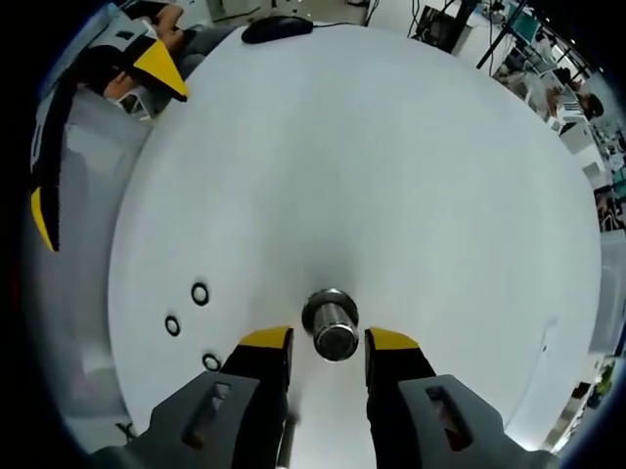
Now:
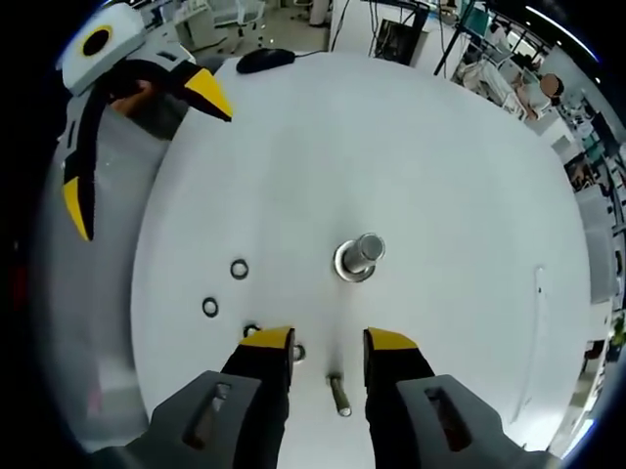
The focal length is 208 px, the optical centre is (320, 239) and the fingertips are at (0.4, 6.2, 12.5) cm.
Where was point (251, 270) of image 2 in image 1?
[214, 294]
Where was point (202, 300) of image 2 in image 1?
[165, 317]
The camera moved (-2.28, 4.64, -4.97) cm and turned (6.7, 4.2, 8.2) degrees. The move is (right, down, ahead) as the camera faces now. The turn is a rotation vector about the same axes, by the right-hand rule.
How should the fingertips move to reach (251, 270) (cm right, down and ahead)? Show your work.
Same point in image 1: (214, 294)
Lens distortion: too large to triangulate
Estimated depth ≈ 17.9 cm
Right of the camera ≈ -6.2 cm
Down from the camera ≈ 2.8 cm
Offset = (right, down, depth) − fingertips = (-6.2, 2.8, 17.9) − (0.4, 6.2, 12.5) = (-6.6, -3.4, 5.4) cm
Would closing now pinch that exact spot? no
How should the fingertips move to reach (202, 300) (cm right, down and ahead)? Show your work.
Same point in image 1: (165, 317)
Lens distortion: too large to triangulate
Estimated depth ≈ 16.8 cm
Right of the camera ≈ -11.1 cm
Down from the camera ≈ 5.8 cm
Offset = (right, down, depth) − fingertips = (-11.1, 5.8, 16.8) − (0.4, 6.2, 12.5) = (-11.5, -0.4, 4.3) cm
Would closing now pinch that exact spot? no
